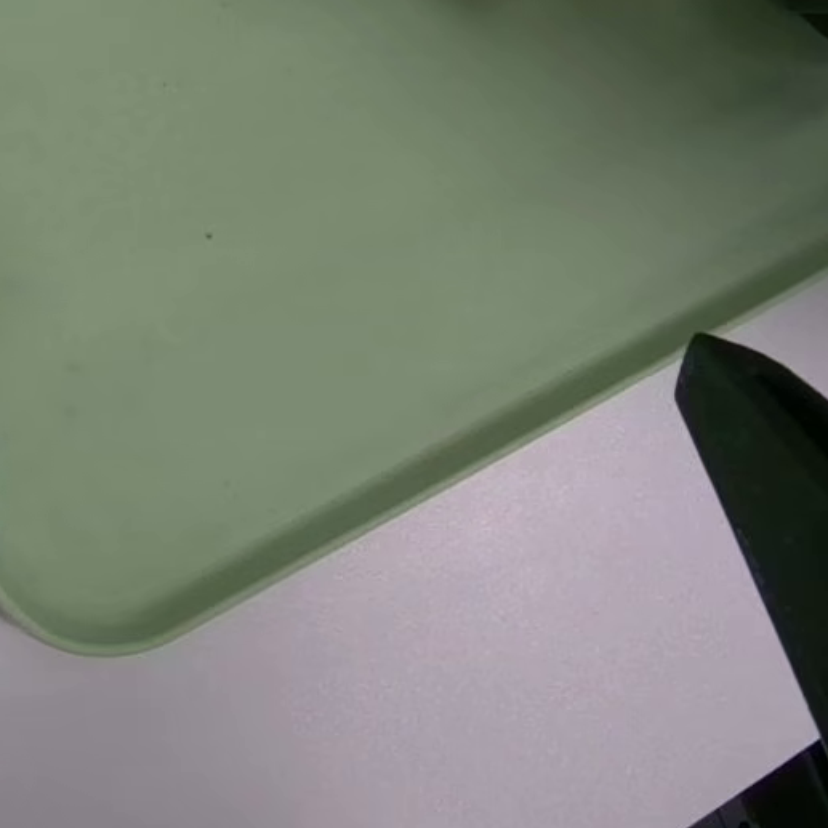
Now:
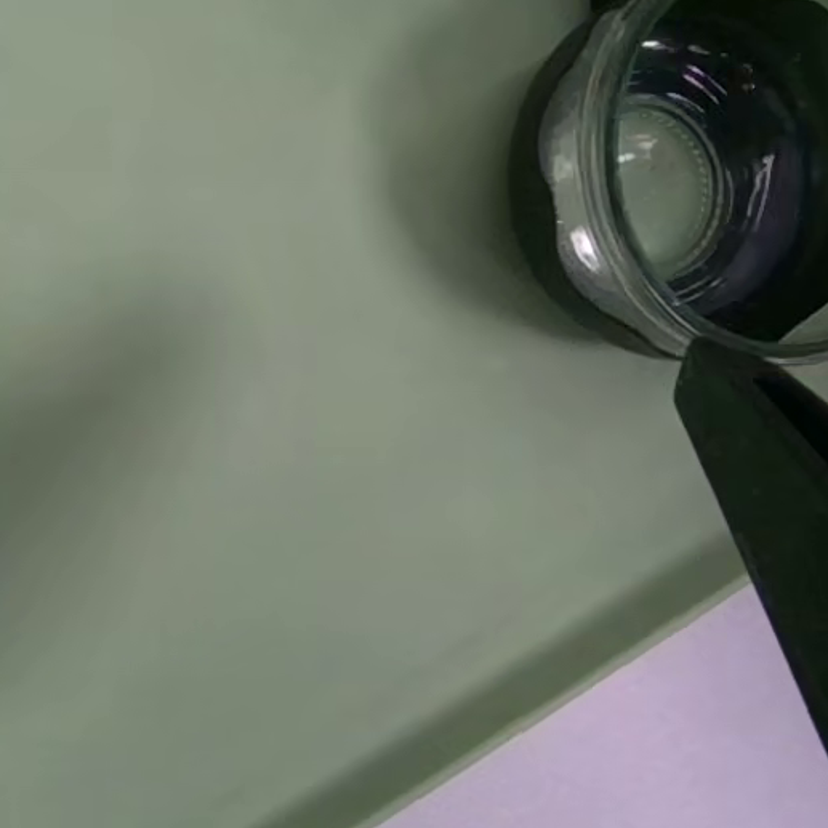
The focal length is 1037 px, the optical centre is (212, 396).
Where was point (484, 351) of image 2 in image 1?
[731, 49]
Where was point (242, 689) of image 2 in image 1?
[554, 276]
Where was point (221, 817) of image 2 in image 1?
[533, 372]
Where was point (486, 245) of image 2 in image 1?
out of view
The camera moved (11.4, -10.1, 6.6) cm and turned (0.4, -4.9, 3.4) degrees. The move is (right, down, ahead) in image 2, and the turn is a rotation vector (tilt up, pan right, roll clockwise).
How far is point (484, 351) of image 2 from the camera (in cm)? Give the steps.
In image 1: (731, 49)
Lens distortion: small
With the camera's turn undone = (731, 49) rotated by (-0.4, 4.9, -3.4) degrees = (823, 7)
Disparity in y = 7 - 351 = -344 px
Pixels from centre = 7 - 396 = -389 px
Depth = (focal length · move down - pixels from centre · move ahead) / disparity = (1037 · (-10.1) - (-389) · 6.6) / (-344) = (-10473.7 - (-2567.4)) / (-344) = -7906.3 / (-344) = 23.0 cm
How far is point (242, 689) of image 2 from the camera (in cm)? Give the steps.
In image 1: (554, 276)
Lens distortion: small
With the camera's turn undone = (554, 276) rotated by (-0.4, 4.9, -3.4) degrees = (647, 256)
Disparity in y = 256 - 689 = -433 px
Pixels from centre = 256 - 396 = -140 px
Depth = (focal length · move down - pixels from centre · move ahead) / disparity = (1037 · (-10.1) - (-140) · 6.6) / (-433) = (-10473.7 - (-924)) / (-433) = -9549.7 / (-433) = 22.1 cm
